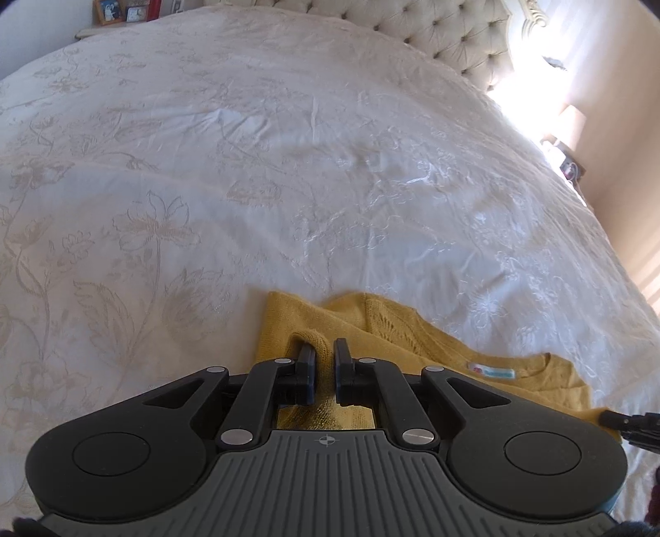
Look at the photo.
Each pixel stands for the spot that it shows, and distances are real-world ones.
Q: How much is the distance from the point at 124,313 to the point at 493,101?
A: Approx. 1.399 m
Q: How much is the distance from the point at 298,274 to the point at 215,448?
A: Approx. 0.180 m
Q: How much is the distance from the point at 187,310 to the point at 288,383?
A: Approx. 0.120 m
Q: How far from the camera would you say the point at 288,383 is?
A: Approx. 0.096 m
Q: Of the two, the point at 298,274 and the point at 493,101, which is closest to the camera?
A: The point at 298,274
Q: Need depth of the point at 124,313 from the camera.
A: Approx. 0.166 m
